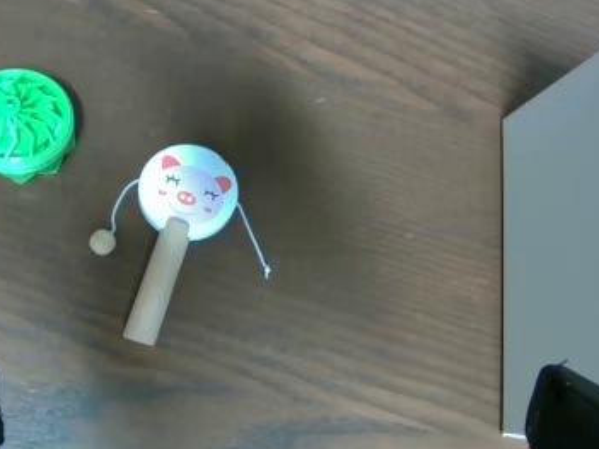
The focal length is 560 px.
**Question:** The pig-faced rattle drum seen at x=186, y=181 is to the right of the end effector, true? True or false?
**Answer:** false

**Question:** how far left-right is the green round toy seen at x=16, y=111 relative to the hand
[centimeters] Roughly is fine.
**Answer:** 11 cm left

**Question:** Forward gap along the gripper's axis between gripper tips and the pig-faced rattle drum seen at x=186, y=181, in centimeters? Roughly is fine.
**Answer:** 18 cm

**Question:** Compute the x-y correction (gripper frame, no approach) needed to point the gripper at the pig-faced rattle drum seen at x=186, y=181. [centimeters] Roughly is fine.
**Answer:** 3 cm left, then 4 cm down

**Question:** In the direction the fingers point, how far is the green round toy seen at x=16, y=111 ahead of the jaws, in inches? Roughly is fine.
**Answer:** 7 in

